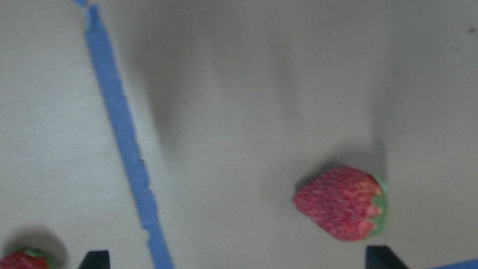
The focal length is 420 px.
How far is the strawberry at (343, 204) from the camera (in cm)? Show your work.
Real size ≈ 3.0 cm
Edges: (325, 229), (368, 173)
Size in pixels = √((368 − 325)² + (229 − 173)²) = 71 px
Depth = focal length × real size ÷ size in pixels = 420 × 3.0 ÷ 71 = 17.7 cm
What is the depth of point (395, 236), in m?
0.211
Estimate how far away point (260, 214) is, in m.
0.203
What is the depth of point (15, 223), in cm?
20.0
